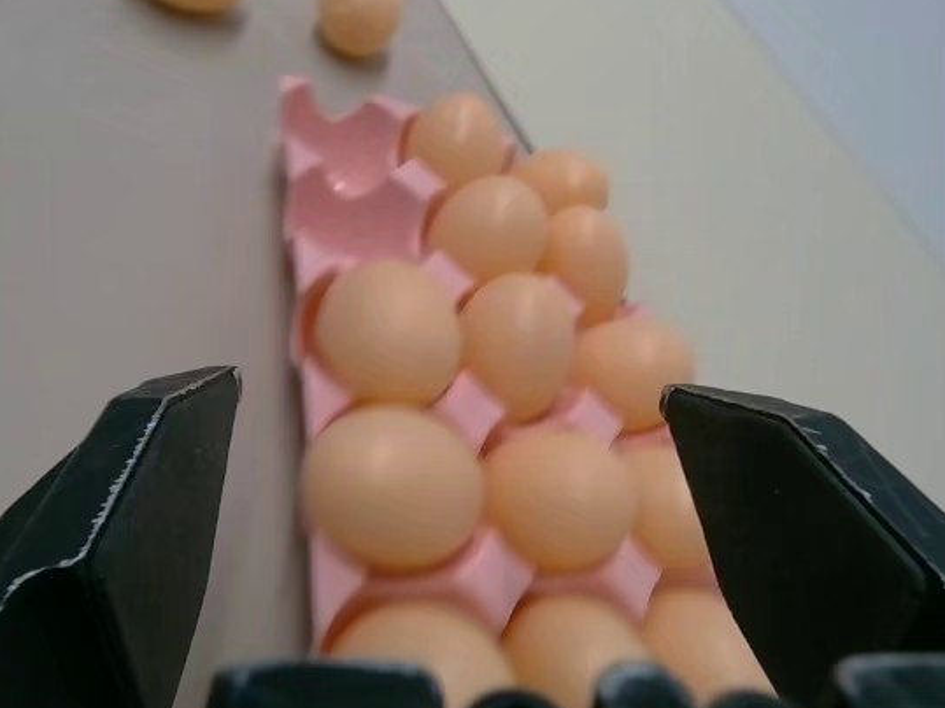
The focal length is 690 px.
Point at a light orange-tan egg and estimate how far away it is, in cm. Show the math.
Location: (560, 488)
Edge pixels: (558, 431), (564, 571)
Apparent span = sqrt((564 - 558)**2 + (571 - 431)**2) = 140 px
Physical span ~ 3.8 cm
Distance from the camera = focal length * physical span / apparent span = 690 * 3.8 / 140 = 18.7 cm
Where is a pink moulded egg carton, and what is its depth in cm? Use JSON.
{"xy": [356, 202], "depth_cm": 24.6}
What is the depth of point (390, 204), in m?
0.245
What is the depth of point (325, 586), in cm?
15.7
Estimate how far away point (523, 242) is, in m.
0.237
